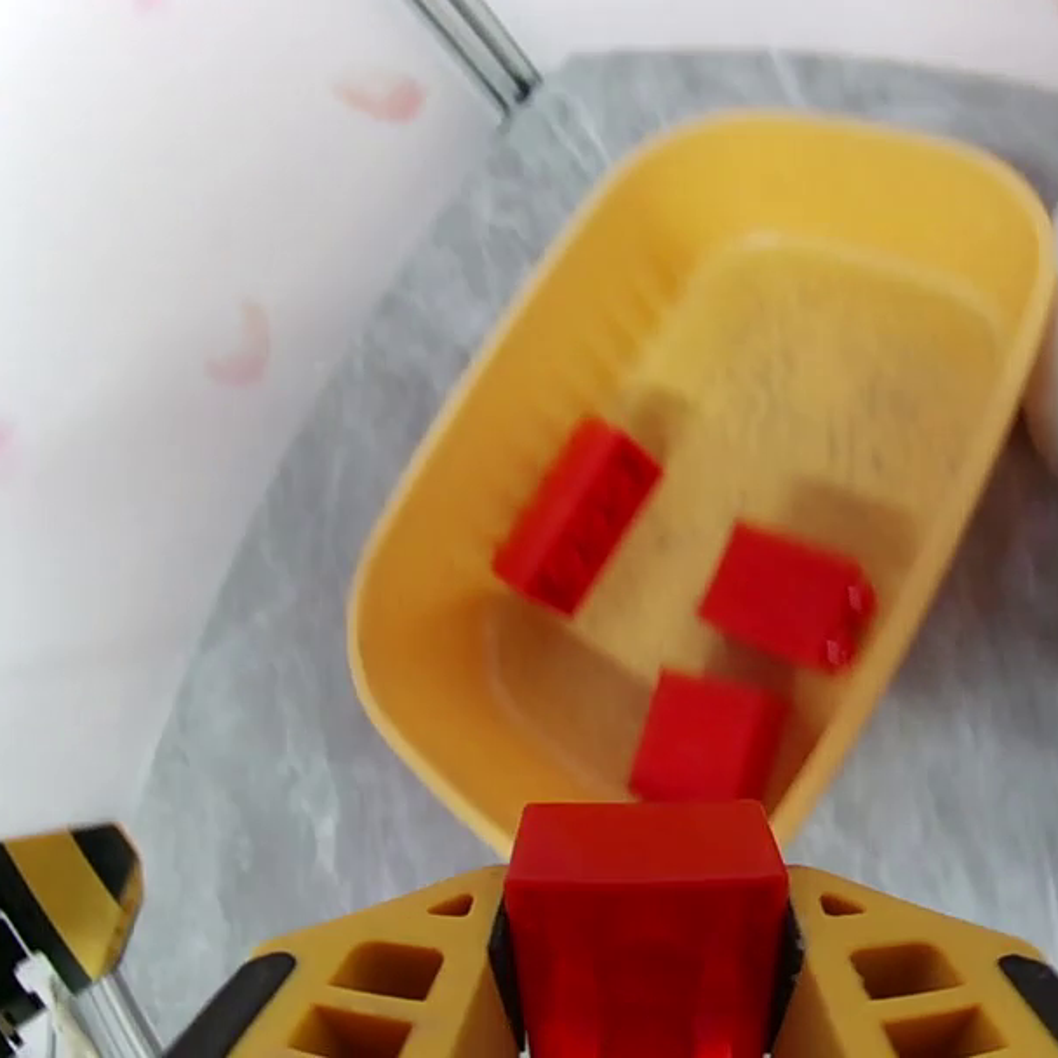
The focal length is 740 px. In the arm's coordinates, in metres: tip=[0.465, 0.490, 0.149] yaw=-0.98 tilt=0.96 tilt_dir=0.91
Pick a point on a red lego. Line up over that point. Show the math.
Red lego: at (644, 881)
Where the gripper would land: (656, 898)
Gap right in the image ≈ 0.009 m
Gap up in the image ≈ 0.004 m
Image right, in the arm's axes = (cos(yaw), sin(yaw)) = (cos(-0.98), sin(-0.98)) = (0.557, -0.830)
Image up, in the arm's axes = (-sin(yaw), cos(yaw)) = (0.830, 0.557)
Move = gap right * image right + gap up * image up = 0.009 * (0.557, -0.830) + 0.004 * (0.830, 0.557) = (0.008, -0.005) m
Goal = tip + move = (0.465, 0.490) + (0.008, -0.005) = (0.473, 0.485) m
Distance to move = sqrt(0.008^2 + (-0.005)^2) = 0.009 m
Lined up to begin with (within 0.02 m)? 0.009 < 0.02, so yes
